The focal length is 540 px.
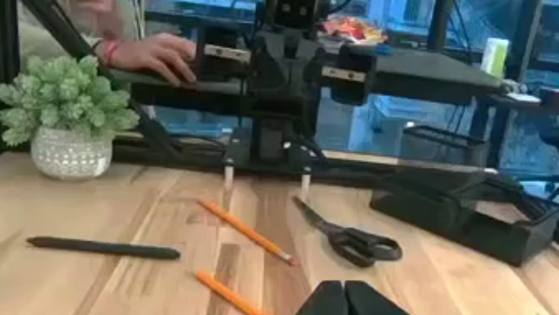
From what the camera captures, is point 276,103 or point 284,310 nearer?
point 284,310

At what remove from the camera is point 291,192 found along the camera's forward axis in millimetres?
706

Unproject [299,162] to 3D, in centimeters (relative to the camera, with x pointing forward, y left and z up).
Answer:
(75.3, -2.8, -0.8)

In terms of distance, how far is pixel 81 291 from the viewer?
42.8 cm

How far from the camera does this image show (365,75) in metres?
0.60

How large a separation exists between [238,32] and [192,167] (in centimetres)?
23.3

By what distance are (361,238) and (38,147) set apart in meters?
0.39

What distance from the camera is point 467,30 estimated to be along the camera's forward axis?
350.1 cm

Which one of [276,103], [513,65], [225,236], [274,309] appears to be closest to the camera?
[274,309]

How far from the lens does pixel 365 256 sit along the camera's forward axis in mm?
541

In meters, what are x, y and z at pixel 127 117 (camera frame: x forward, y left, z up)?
(0.661, 0.183, 0.047)

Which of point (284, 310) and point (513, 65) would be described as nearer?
point (284, 310)

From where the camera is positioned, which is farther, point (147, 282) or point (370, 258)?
point (370, 258)

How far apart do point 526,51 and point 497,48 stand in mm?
526

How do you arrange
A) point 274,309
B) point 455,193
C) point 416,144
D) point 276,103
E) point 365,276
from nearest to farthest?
1. point 274,309
2. point 365,276
3. point 455,193
4. point 416,144
5. point 276,103

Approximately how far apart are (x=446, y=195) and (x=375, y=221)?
0.09 metres

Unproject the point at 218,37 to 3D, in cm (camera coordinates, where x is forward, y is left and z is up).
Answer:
(59.4, 6.5, 12.8)

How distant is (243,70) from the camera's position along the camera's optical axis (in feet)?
1.95

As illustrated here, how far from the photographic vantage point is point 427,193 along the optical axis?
2.175ft

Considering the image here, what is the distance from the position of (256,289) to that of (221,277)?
0.114ft

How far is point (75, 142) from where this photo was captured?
2.059ft

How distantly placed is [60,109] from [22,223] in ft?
0.47

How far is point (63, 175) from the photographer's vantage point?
2.105ft
